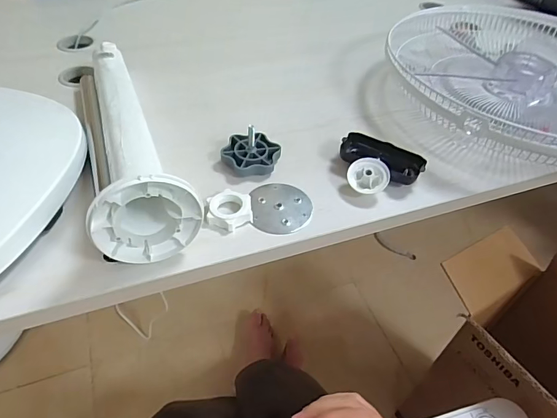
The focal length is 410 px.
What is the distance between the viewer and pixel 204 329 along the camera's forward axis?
1.18 m

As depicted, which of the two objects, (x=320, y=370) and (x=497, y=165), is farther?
(x=320, y=370)

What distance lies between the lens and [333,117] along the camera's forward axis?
0.63m

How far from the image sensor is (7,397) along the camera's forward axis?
102.6 centimetres

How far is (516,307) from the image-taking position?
91.2cm

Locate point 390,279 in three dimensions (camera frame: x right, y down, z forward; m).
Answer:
(0.379, 0.239, 1.378)

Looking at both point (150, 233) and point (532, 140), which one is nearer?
point (150, 233)

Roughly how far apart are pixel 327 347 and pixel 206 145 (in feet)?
2.82

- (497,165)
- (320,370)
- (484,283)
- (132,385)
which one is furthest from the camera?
(320,370)

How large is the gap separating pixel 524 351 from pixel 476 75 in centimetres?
62.7

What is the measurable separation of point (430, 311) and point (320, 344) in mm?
366

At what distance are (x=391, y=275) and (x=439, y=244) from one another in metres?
0.19

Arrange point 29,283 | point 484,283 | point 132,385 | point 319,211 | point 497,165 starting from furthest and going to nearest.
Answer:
1. point 132,385
2. point 484,283
3. point 497,165
4. point 319,211
5. point 29,283

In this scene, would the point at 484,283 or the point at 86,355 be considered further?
the point at 86,355

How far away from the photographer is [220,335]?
1170 mm

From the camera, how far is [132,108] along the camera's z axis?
0.52 meters

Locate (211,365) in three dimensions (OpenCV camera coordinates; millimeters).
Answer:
(-183, 426, 1115)

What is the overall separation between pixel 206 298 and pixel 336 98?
0.76 metres

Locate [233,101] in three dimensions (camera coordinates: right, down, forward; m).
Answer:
(-0.071, -0.170, 0.644)

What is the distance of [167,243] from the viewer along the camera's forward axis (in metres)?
0.43

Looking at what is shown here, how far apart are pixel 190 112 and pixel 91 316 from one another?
0.83m

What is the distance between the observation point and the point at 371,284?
1.39 m

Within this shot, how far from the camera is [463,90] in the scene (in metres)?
0.67
